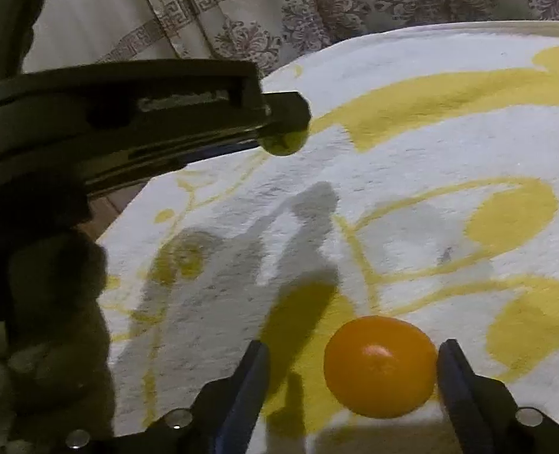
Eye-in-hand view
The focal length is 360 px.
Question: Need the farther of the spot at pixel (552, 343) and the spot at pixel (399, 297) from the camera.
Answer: The spot at pixel (399, 297)

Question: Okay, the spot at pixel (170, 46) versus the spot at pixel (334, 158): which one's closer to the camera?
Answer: The spot at pixel (334, 158)

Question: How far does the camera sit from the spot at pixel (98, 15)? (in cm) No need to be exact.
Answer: About 61 centimetres

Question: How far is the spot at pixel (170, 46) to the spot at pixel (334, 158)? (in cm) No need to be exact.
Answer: About 60 centimetres

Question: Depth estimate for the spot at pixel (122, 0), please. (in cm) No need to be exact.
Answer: About 58 centimetres

